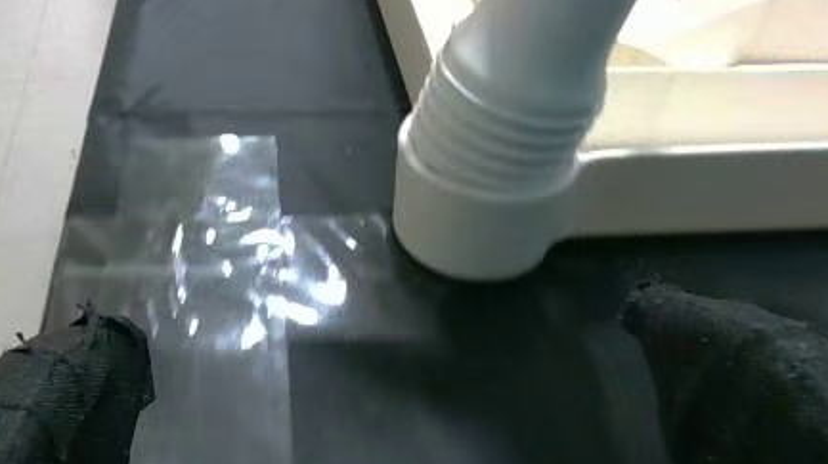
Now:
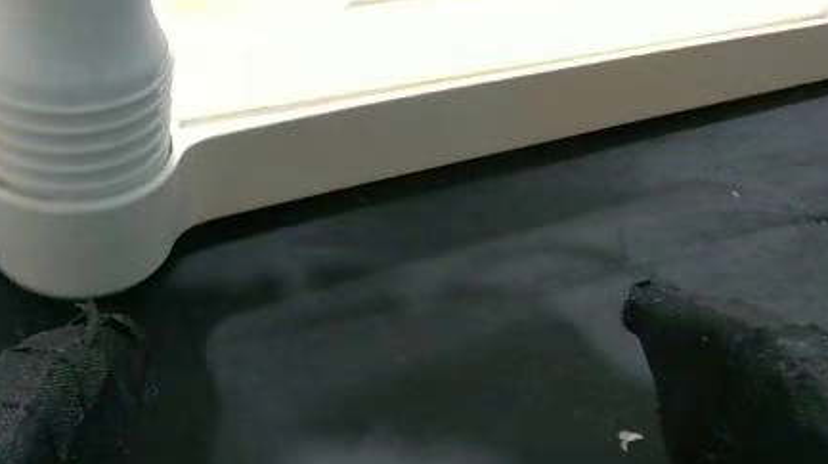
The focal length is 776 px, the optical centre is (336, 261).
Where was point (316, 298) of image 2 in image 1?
out of view
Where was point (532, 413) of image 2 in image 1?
out of view
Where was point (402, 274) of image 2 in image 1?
out of view
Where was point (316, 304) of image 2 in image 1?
out of view
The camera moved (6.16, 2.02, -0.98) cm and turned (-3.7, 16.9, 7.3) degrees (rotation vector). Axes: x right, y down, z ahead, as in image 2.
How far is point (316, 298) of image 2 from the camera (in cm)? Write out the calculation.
In image 1: out of view, so can't triangulate
Depth by eye ≈ 22.1 cm
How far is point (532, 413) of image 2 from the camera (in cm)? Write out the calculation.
In image 1: out of view, so can't triangulate
Depth by eye ≈ 20.6 cm
